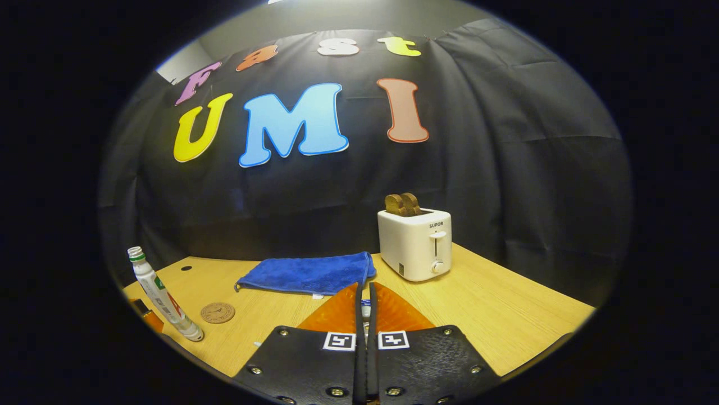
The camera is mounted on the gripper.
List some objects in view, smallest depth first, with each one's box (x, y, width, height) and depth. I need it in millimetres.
white toaster: [377, 208, 75, 73]; 332 mm
blue towel: [234, 251, 142, 44]; 382 mm
toasted bread slice: [400, 192, 21, 25]; 425 mm
toasted bread slice: [385, 194, 23, 23]; 446 mm
blue letter M: [239, 83, 110, 85]; 510 mm

